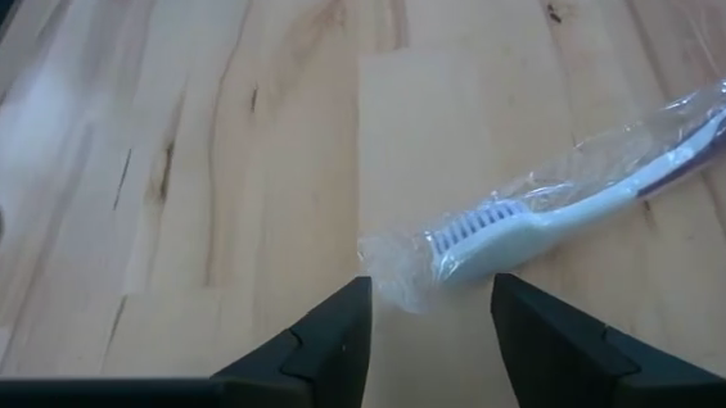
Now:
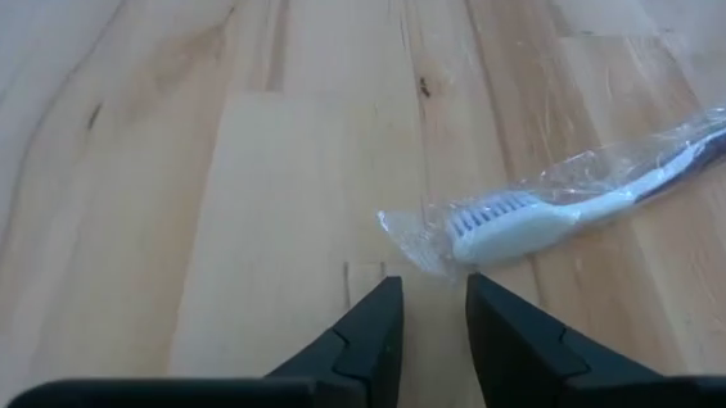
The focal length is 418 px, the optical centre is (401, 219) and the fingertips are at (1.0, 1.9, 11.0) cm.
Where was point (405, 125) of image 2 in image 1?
[539, 56]
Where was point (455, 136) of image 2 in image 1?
[595, 60]
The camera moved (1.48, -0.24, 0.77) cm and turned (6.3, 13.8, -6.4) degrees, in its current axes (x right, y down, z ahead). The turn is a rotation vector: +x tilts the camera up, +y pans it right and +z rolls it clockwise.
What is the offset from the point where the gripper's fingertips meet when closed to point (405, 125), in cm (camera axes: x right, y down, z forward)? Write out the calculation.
Match in image 1: (539, 56)
Lens distortion: small
Without the rotation = (539, 56) rotated by (-6.3, -13.8, 6.4) degrees = (444, 123)
Shift in x = 444 - 405 = 39 px
Pixels from centre = 444 - 401 = 43 px
Depth = (focal length · move right - pixels from centre · move ahead) / shift = (418 · 1.48 - 43 · 0.77) / 39 = (618.64 - 33.11) / 39 = 585.53 / 39 = 15.0 cm
Right of the camera = (x - centre x) · depth / focal length = (405 - 401) · 15.0 / 418 = 0.1 cm
Down from the camera = (y - centre y) · depth / focal length = (125 - 219) · 15.0 / 418 = -3.4 cm
From the fingertips = (right, down, depth) - fingertips = (0.1, -3.4, 15.0) - (1.0, 1.9, 11.0) = (-0.9, -5.3, 4.0) cm
Would closing now pinch that exact spot? no
